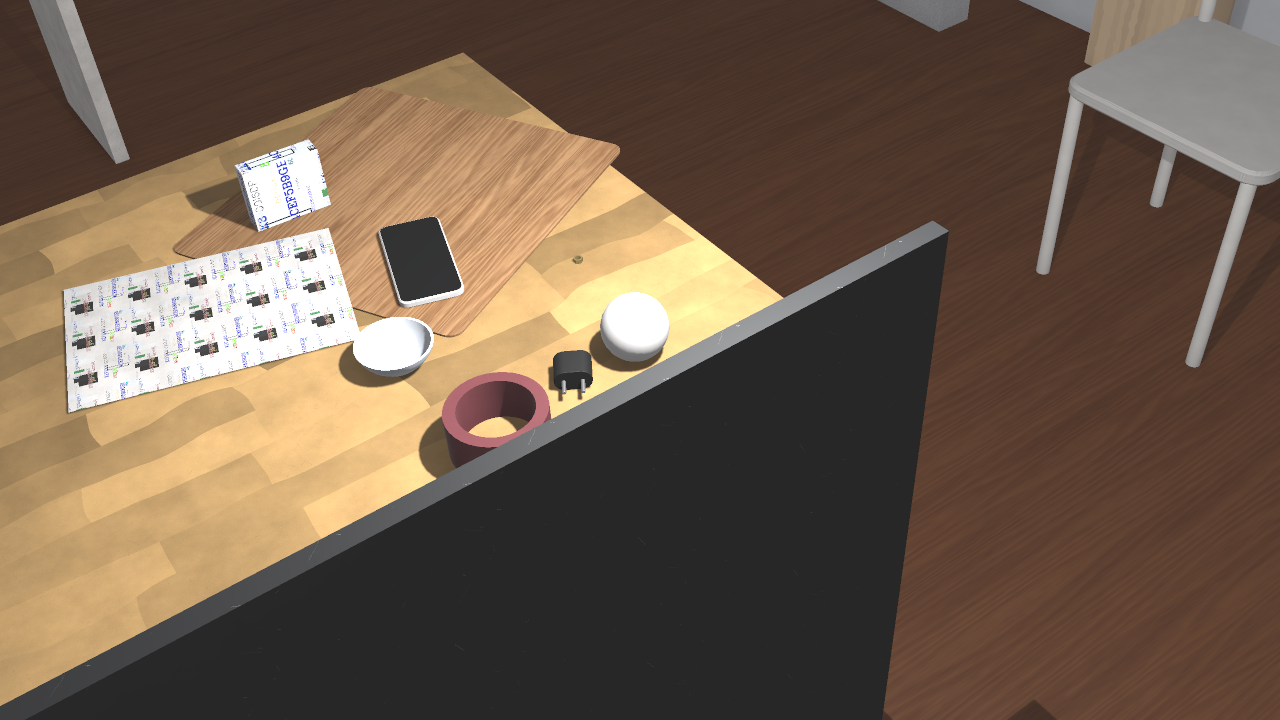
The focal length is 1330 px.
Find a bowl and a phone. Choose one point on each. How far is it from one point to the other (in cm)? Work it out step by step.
Bowl: pixel (393, 346), depth: about 138.5 cm
Phone: pixel (420, 262), depth: about 147.9 cm
Gap across the image: about 9.5 cm
Depth gap = 147.9 - 138.5 = 9.4 cm
Distance = sqrt(gap across the image^2 + depth gap^2) = sqrt(9.5^2 + 9.4^2) = 13.4 cm
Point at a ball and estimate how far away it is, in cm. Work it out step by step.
Location: (634, 326)
Opposite edges: (634, 292), (634, 361)
Span in pixels = 361 - 292 = 69 px
True span: about 6.8 cm
Distance = focal length * true span / span in pixels = 1330 * 6.8 / 69 = 131.1 cm
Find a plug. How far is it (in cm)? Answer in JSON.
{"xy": [572, 370], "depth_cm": 131.5}
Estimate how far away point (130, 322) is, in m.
1.436
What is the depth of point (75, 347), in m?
1.410
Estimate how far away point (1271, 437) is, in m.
2.472
